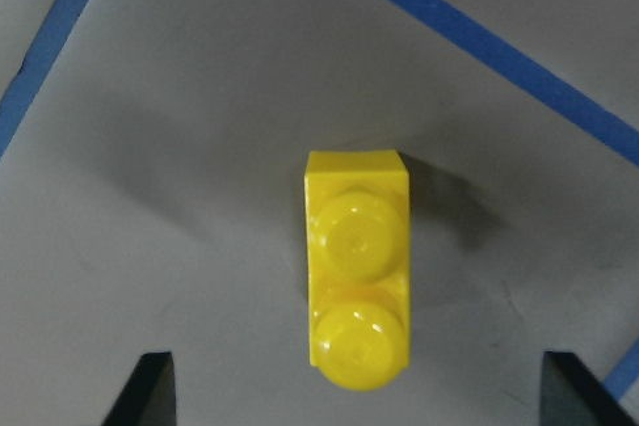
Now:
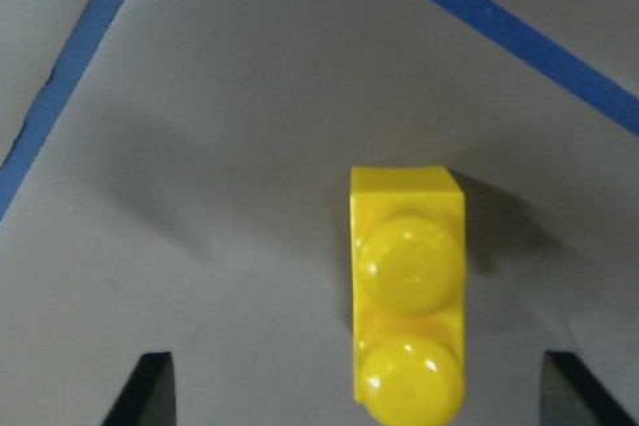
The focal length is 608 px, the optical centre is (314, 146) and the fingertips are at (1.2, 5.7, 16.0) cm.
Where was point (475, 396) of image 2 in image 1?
[425, 364]
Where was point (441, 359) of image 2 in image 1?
[386, 322]
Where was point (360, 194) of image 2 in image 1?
[313, 174]
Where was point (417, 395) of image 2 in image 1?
[364, 354]
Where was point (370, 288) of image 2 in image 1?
[322, 259]
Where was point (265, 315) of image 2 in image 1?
[230, 291]
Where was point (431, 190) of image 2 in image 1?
[379, 170]
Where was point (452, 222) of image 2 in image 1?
[397, 198]
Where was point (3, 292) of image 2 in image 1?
out of view
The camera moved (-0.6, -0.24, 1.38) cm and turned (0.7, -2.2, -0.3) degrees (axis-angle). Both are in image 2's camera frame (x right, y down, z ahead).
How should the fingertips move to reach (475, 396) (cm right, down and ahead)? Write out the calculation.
Match in image 1: (425, 364)
Lens distortion: small
Without the rotation = (425, 364) rotated by (-0.7, 2.2, 0.3) degrees = (449, 375)
Shift in x = 449 − 475 = -26 px
Pixels from centre = 449 − 314 = 135 px
Depth = (focal length × move right − pixels from centre × move ahead) / shift = (608 × (-0.6) − 135 × 1.38) / (-26) = (-364.8 − 186.3) / (-26) = -551.1 / (-26) = 21.2 cm
Right of the camera = (x − centre x) × depth / focal length = (475 − 314) × 21.2 / 608 = 5.6 cm
Down from the camera = (y − centre y) × depth / focal length = (396 − 146) × 21.2 / 608 = 8.7 cm
From the fingertips = (right, down, depth) − fingertips = (5.6, 8.7, 21.2) − (1.2, 5.7, 16.0) = (4.4, 3.0, 5.2) cm
Would the fingertips close on that exact spot? no
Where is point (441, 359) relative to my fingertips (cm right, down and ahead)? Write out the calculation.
Match in image 1: (386, 322)
Lens distortion: small
Without the rotation = (386, 322) rotated by (-0.7, 2.2, 0.3) degrees = (409, 331)
Shift in x = 409 − 441 = -32 px
Pixels from centre = 409 − 314 = 95 px
Depth = (focal length × move right − pixels from centre × move ahead) / shift = (608 × (-0.6) − 95 × 1.38) / (-32) = (-364.8 − 131.1) / (-32) = -495.9 / (-32) = 15.5 cm
Right of the camera = (x − centre x) × depth / focal length = (441 − 314) × 15.5 / 608 = 3.2 cm
Down from the camera = (y − centre y) × depth / focal length = (359 − 146) × 15.5 / 608 = 5.4 cm
From the fingertips = (right, down, depth) − fingertips = (3.2, 5.4, 15.5) − (1.2, 5.7, 16.0) = (2.0, -0.3, -0.5) cm
Would the fingertips close on that exact spot? maybe
